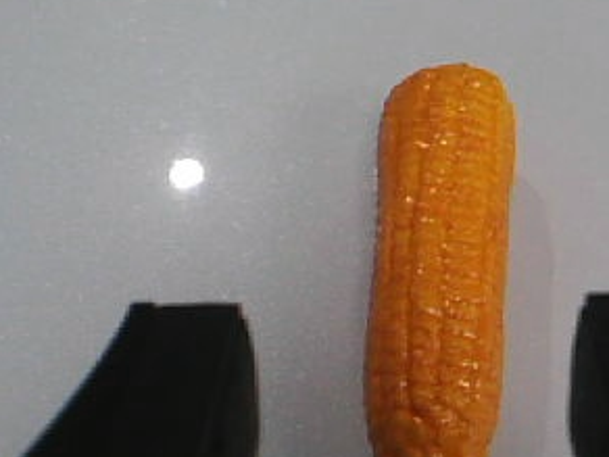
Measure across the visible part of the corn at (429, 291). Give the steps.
Physical size ≈ 3.6 cm
Edge pixels: (374, 288), (503, 295)
Apparent size = √((503 - 374)² + (295 - 288)²) = 129 px
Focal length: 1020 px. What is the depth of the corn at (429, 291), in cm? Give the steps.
Depth = focal length · physical size / apparent size = 1020 · 3.6 / 129 = 28.5 cm
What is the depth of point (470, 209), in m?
0.297
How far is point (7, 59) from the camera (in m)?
0.391
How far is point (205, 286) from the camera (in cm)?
33.4
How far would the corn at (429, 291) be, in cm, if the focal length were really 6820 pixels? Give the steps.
Depth = focal length · physical size / apparent size = 6820 · 3.6 / 129 = 190.3 cm
